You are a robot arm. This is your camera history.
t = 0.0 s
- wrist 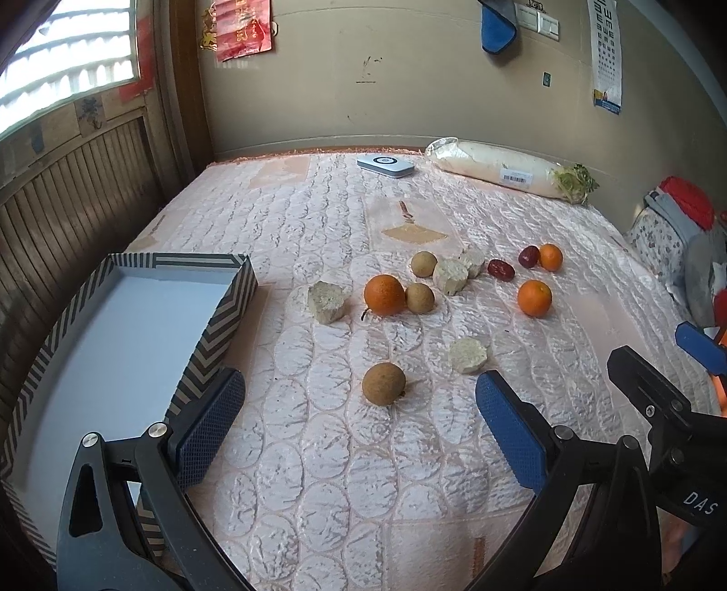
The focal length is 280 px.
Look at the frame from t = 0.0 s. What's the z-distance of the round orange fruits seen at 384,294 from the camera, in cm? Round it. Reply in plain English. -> I'd estimate 21 cm.
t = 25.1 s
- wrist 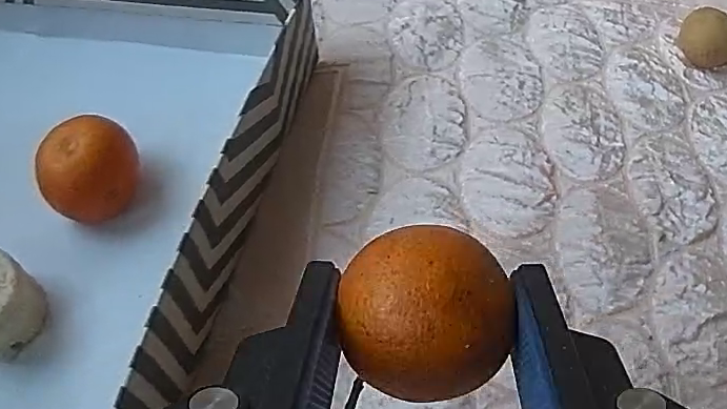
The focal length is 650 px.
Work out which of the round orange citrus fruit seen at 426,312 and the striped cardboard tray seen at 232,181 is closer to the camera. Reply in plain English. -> The round orange citrus fruit is nearer the lens.
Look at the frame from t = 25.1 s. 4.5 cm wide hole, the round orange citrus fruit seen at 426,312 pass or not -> Yes
